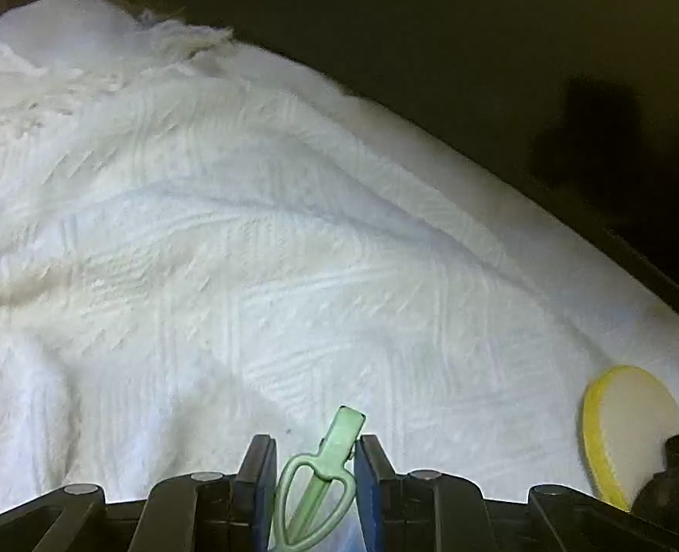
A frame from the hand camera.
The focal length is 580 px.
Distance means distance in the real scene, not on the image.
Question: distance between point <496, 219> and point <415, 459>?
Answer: approximately 0.23 m

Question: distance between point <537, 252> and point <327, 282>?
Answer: approximately 0.21 m

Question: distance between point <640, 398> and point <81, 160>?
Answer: approximately 0.34 m

